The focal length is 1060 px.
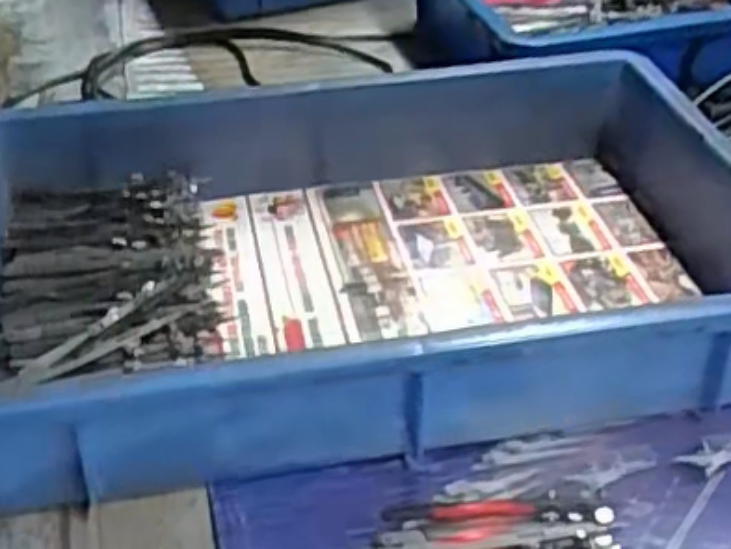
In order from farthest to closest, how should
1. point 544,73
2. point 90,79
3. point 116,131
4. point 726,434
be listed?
point 90,79, point 544,73, point 116,131, point 726,434

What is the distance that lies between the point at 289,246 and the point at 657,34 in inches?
12.81

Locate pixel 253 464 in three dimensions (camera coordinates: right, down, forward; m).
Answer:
(-0.051, 0.087, 0.487)

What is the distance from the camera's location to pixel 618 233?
0.67m

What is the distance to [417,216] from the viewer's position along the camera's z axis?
0.69 meters

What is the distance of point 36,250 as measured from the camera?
59.9 cm

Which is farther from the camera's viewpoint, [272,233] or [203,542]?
[272,233]

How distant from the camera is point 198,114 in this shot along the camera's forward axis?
0.66 meters

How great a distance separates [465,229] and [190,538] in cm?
29.0

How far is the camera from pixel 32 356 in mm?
538

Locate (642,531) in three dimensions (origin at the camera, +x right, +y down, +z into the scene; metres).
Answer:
(0.122, 0.113, 0.470)

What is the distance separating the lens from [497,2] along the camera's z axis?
3.391ft

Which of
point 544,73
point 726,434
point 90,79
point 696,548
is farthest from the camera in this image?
point 90,79

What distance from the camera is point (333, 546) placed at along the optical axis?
464 mm

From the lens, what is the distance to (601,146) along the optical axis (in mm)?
749

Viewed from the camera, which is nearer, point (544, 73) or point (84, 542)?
point (84, 542)

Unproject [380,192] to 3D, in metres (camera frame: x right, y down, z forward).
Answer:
(0.010, -0.055, 0.710)

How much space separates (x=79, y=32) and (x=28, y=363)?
20.66 inches

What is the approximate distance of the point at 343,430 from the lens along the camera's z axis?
481 millimetres

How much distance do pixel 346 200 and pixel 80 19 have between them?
0.43 metres

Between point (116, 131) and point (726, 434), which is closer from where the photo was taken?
point (726, 434)

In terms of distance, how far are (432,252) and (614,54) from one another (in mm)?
210

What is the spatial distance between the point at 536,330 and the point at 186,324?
0.18m
